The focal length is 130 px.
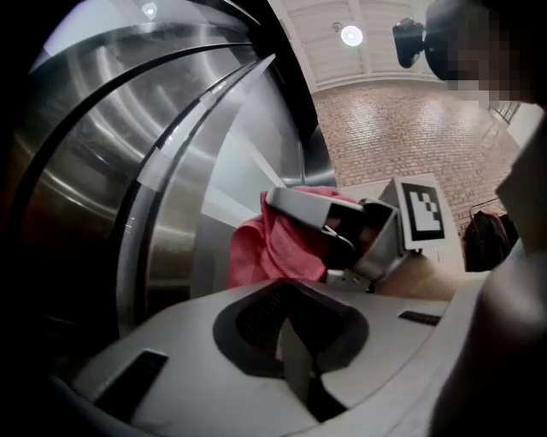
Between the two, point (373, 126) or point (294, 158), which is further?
point (373, 126)

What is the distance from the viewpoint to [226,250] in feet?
0.69

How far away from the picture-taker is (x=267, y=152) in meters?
0.41

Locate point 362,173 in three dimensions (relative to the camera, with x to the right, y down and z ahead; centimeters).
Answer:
(97.8, -50.4, 127.7)

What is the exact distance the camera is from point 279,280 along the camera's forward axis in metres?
0.10

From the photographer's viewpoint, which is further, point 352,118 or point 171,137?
point 352,118

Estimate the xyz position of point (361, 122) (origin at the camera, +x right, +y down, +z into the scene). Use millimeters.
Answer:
(1322, -1492, 1522)

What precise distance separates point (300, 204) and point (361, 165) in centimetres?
166.1

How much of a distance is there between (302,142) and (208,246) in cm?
120.4

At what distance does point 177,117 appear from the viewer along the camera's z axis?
0.13m

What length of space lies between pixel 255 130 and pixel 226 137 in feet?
0.55

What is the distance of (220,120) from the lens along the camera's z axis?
4.08 inches

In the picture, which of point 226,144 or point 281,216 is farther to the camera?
point 226,144

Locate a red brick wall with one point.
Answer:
[402,129]

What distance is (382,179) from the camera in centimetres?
115.7

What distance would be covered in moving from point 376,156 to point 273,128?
4.879ft

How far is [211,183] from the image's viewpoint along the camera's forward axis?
196mm

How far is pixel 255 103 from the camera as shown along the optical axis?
0.38 metres
